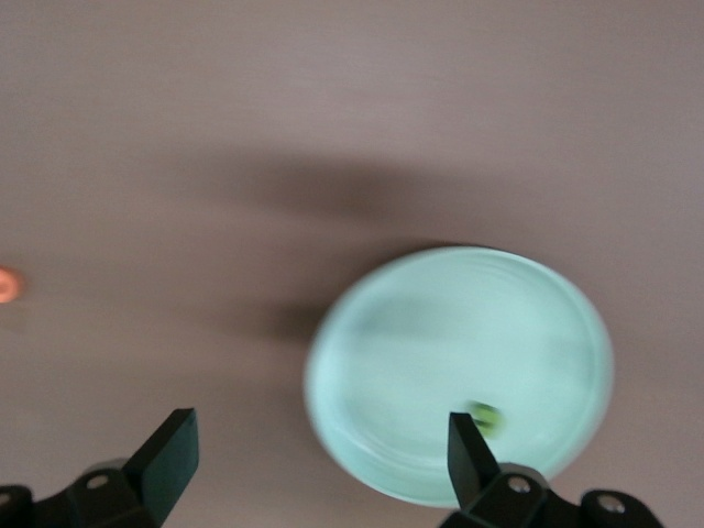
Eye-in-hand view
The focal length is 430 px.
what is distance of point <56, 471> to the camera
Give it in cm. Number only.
34.0
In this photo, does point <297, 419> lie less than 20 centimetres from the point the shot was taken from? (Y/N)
N.
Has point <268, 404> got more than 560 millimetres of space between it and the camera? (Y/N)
N.
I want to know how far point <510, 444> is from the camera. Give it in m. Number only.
0.314
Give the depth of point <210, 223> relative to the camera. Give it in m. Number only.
0.281
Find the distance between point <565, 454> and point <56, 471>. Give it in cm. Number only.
39.3
